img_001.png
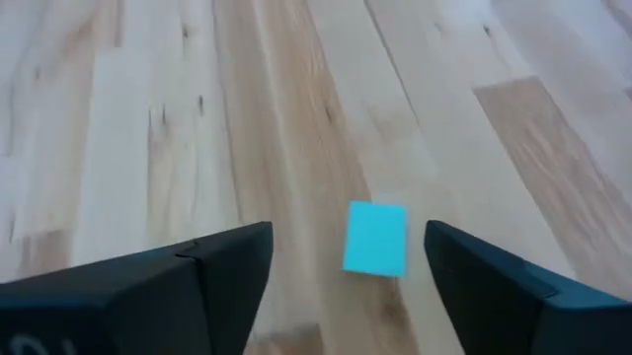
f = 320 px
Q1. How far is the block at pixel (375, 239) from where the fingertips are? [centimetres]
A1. around 5.2 centimetres

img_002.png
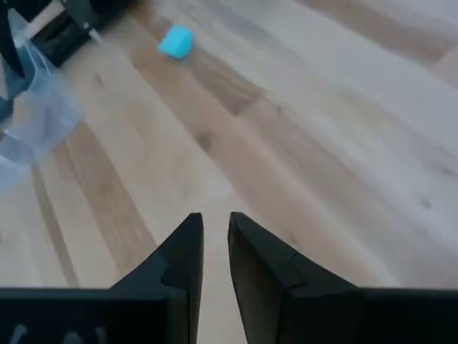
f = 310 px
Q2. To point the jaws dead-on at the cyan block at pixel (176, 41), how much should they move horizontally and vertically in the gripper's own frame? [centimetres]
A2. left 2.4 centimetres / up 7.5 centimetres

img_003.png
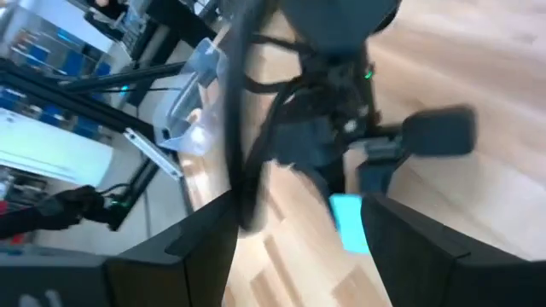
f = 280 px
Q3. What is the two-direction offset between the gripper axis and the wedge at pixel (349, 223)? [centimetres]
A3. right 5.7 centimetres / down 9.2 centimetres

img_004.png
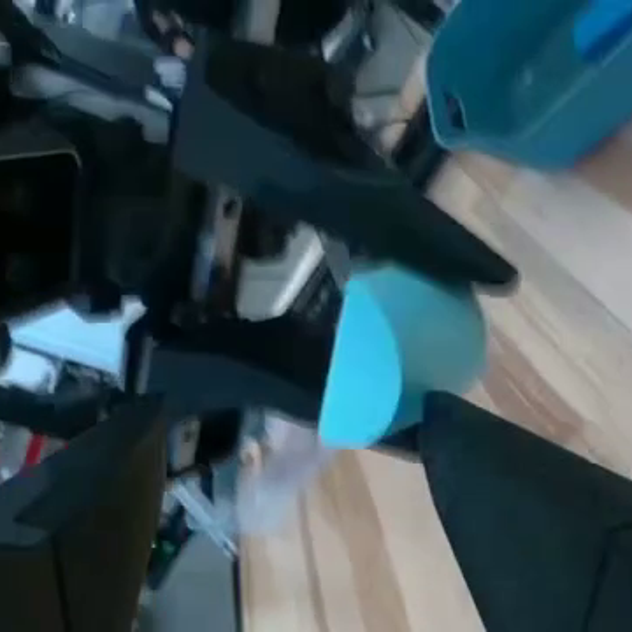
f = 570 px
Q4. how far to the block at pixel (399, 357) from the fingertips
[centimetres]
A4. around 2.2 centimetres

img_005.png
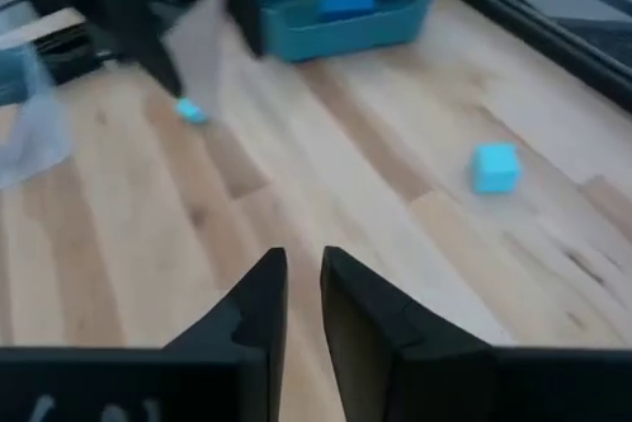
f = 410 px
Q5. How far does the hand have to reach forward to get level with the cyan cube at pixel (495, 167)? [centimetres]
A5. around 22.6 centimetres

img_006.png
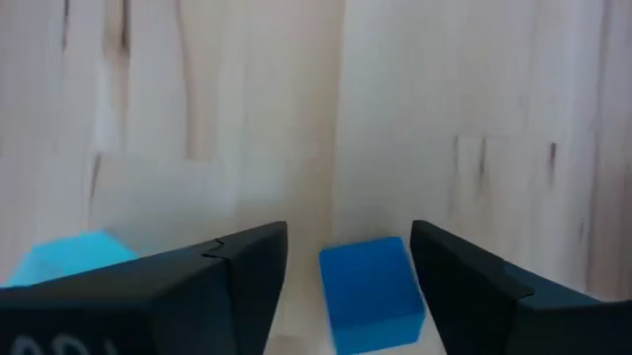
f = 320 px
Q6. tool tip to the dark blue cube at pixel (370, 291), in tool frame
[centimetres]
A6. right 0.7 centimetres / down 1.4 centimetres / back 1.2 centimetres

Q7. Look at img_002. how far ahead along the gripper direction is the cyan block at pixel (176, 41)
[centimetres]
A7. around 28.6 centimetres

